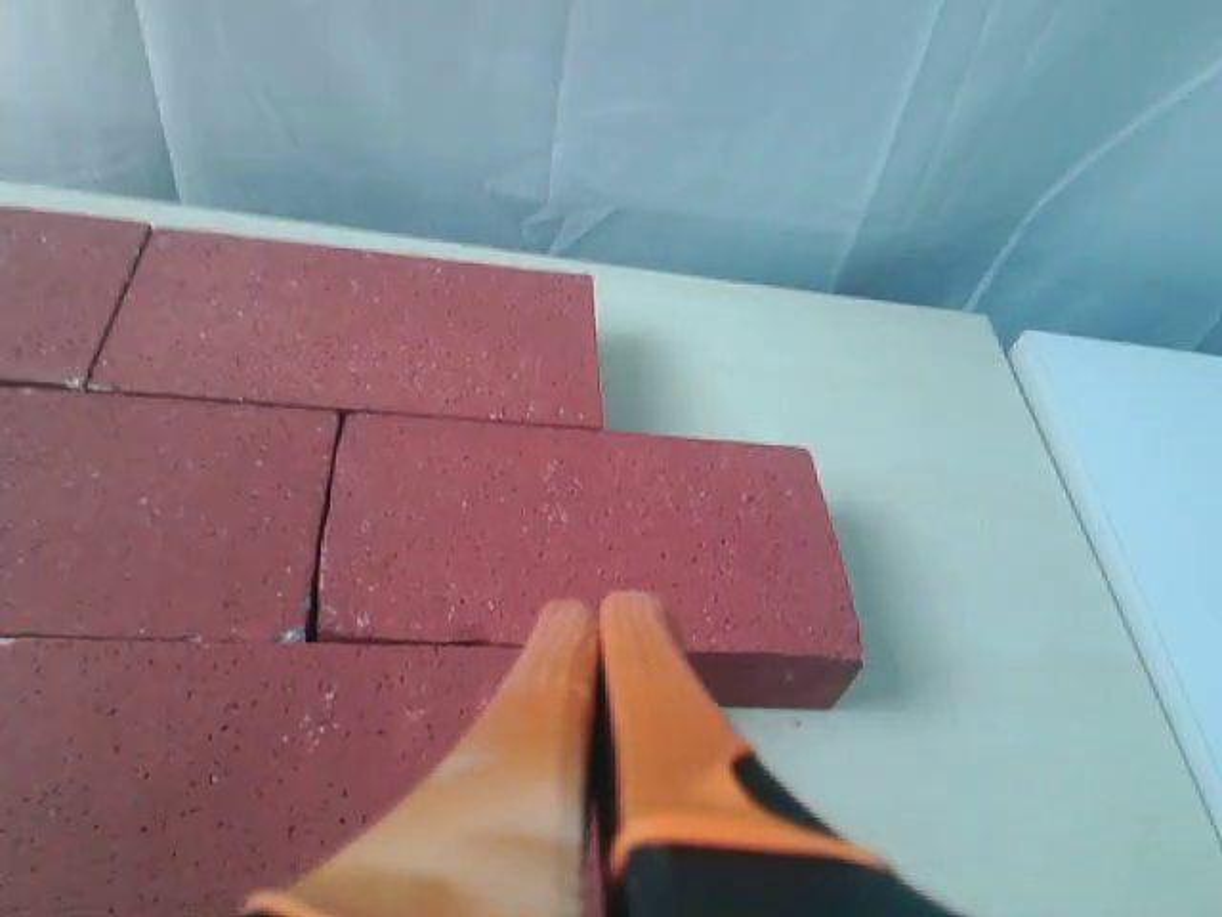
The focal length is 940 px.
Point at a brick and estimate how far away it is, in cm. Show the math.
Position in the image: (239, 319)
Endpoints: (123, 308), (594, 349)
Size in pixels = sqrt((594 - 123)**2 + (349 - 308)**2) = 473 px
Physical size ~ 23.0 cm
Depth = focal length * physical size / size in pixels = 940 * 23.0 / 473 = 45.7 cm
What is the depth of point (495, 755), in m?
0.080
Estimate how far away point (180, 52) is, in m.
0.563
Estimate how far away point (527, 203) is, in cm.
64.4
